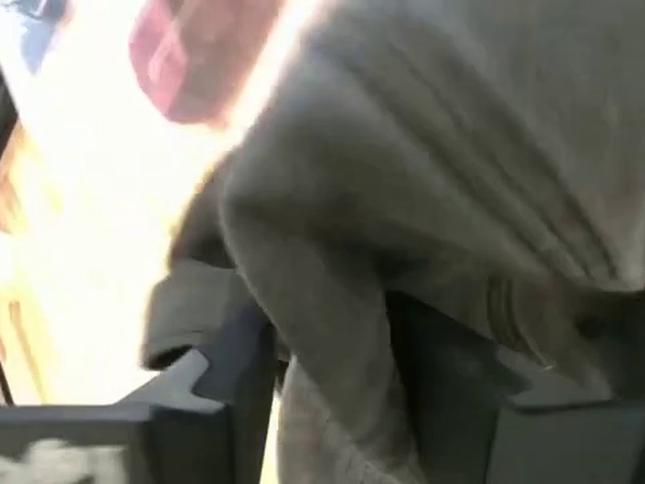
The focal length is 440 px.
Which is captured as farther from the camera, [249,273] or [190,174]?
[190,174]

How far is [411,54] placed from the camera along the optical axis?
85mm

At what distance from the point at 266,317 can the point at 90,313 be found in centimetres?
45.7

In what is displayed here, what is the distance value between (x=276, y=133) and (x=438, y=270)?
4.9 centimetres

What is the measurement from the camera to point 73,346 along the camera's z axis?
48.5 centimetres

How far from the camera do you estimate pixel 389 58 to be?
0.085m

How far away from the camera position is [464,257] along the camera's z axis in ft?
0.332

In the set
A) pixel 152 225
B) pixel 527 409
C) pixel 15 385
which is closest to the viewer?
pixel 527 409

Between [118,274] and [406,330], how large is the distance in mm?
420

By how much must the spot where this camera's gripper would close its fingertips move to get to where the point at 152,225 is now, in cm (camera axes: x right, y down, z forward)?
(-17.1, -3.5, 30.9)

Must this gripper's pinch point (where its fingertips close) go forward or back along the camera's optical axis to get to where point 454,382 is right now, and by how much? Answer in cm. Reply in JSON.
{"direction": "back", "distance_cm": 3.5}

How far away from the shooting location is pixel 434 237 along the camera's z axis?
98 mm

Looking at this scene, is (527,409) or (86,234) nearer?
(527,409)

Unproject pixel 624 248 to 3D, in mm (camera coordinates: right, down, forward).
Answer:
(64, 1, 96)

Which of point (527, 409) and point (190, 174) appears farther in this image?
point (190, 174)

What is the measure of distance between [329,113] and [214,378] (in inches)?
2.08

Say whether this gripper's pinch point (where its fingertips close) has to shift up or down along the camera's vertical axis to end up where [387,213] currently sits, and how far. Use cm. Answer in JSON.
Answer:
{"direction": "up", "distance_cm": 2.5}

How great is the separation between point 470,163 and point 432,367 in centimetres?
4.1

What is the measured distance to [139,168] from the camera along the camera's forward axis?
0.434 meters

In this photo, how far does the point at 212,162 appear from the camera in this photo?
377 mm

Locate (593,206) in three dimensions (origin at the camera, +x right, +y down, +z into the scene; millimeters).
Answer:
(56, -7, 93)

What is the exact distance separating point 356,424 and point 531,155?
0.064m

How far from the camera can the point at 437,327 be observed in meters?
0.086

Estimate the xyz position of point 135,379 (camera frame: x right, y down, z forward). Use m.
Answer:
(-0.186, 0.137, 0.421)

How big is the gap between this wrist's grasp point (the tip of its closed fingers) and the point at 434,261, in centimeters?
2.7

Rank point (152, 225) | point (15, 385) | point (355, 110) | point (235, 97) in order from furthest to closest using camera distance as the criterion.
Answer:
point (15, 385)
point (152, 225)
point (235, 97)
point (355, 110)

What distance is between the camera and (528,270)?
10.0cm
